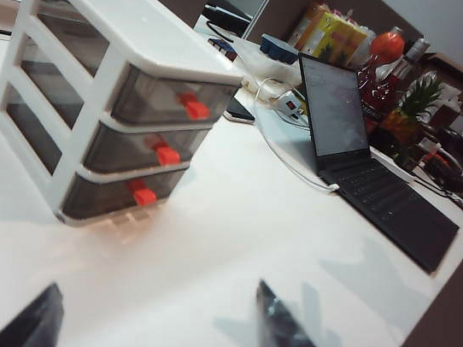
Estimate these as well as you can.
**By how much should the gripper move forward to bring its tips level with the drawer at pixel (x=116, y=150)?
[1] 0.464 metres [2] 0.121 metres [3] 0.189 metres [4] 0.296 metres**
3

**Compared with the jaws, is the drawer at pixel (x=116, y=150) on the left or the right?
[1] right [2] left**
2

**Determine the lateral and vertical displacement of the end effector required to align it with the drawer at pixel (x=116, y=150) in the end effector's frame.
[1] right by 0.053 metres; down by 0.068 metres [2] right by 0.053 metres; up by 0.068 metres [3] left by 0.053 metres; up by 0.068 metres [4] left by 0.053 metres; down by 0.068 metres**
4

